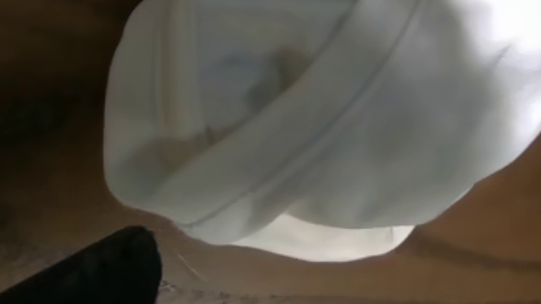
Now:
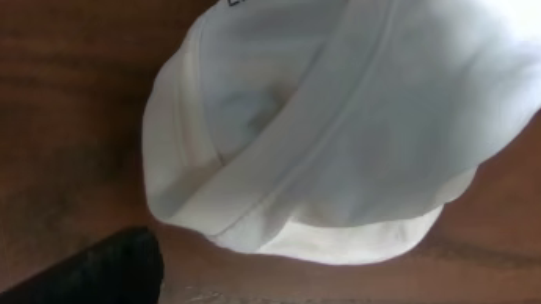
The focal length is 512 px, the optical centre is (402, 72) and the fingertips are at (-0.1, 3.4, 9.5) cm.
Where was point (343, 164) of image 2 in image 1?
[355, 158]
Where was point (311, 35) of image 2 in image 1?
out of view
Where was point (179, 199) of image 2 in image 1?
[152, 179]
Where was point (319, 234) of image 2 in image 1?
[303, 228]
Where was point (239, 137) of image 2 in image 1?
[233, 110]
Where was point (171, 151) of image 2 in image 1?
[144, 116]
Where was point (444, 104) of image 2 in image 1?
[467, 101]
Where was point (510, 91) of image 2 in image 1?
[536, 94]
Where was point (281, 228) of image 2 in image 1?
[270, 221]
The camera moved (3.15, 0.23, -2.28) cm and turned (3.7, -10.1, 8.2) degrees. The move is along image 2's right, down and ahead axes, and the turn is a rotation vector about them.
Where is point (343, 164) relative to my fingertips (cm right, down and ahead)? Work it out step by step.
In image 1: (355, 158)
Lens distortion: small
With the camera's turn undone = (355, 158) rotated by (-3.7, 10.1, -8.2) degrees = (461, 192)
Disparity in x = 461 - 343 = 118 px
Pixels from centre = 461 - 402 = 59 px
Depth = (focal length * move right - pixels from centre * move ahead) / disparity = (512 * 3.15 - 59 * (-2.28)) / 118 = (1612.8 - (-134.52)) / 118 = 1747.32 / 118 = 14.8 cm
Right of the camera = (x - centre x) * depth / focal length = (343 - 402) * 14.8 / 512 = -1.7 cm
Down from the camera = (y - centre y) * depth / focal length = (164 - 72) * 14.8 / 512 = 2.7 cm
Offset = (right, down, depth) - fingertips = (-1.7, 2.7, 14.8) - (-0.1, 3.4, 9.5) = (-1.6, -0.7, 5.3) cm
Would the fingertips close on that exact spot? no
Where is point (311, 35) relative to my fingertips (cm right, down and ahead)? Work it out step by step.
In image 1: out of view, so can't triangulate
Estimated depth ≈ 15.9 cm
Right of the camera = (x - centre x) * depth / focal length = (311 - 402) * 15.9 / 512 = -2.8 cm
Down from the camera = (y - centre y) * depth / focal length = (35 - 72) * 15.9 / 512 = -1.1 cm
Offset = (right, down, depth) - fingertips = (-2.8, -1.1, 15.9) - (-0.1, 3.4, 9.5) = (-2.7, -4.5, 6.4) cm
Would the fingertips close on that exact spot? no
